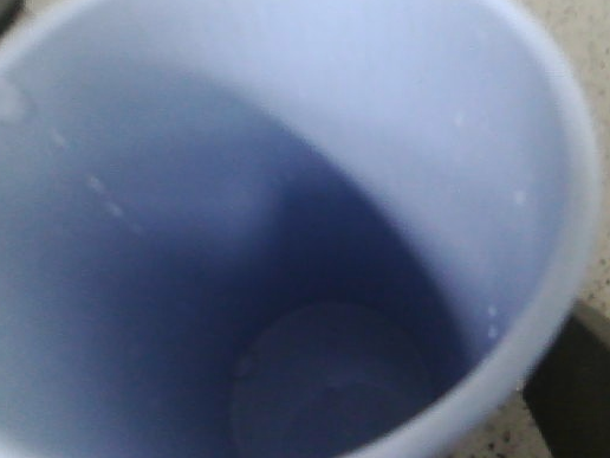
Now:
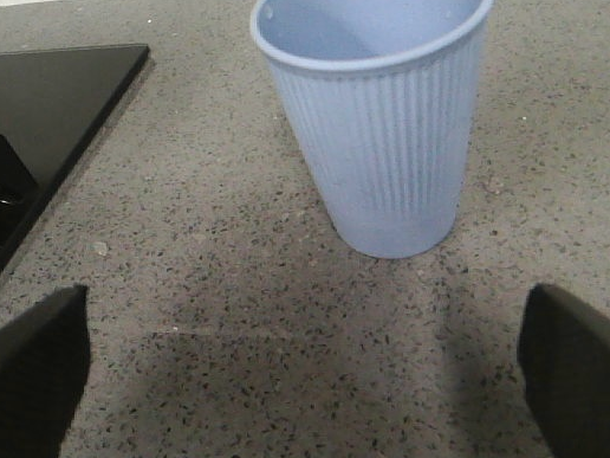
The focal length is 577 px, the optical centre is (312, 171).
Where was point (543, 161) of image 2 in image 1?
hidden
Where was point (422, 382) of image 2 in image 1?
out of view
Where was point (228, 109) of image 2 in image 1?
hidden
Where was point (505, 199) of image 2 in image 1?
hidden
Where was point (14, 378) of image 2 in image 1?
on the gripper
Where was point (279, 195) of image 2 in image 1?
hidden
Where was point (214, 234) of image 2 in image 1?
hidden
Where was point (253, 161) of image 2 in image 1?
hidden
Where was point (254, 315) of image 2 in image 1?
out of view
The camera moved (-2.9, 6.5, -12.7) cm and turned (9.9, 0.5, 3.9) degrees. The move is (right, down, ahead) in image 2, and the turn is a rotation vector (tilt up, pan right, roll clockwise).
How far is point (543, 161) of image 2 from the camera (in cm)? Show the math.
Same point in image 1: hidden, so can't triangulate
Estimated depth ≈ 27.5 cm
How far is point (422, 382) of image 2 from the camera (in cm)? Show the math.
Same point in image 1: out of view, so can't triangulate
Estimated depth ≈ 20.6 cm
